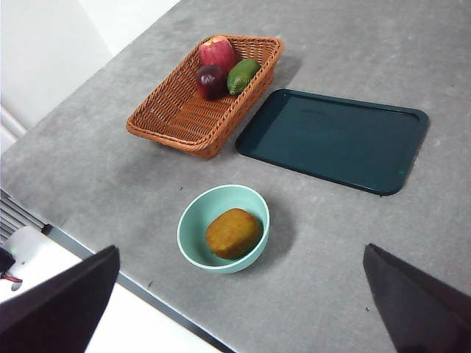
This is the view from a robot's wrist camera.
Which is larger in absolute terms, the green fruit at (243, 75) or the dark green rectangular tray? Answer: dark green rectangular tray
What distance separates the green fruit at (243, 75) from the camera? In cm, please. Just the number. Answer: 59.1
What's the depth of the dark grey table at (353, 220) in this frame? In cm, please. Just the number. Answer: 42.8
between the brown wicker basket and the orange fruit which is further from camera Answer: brown wicker basket
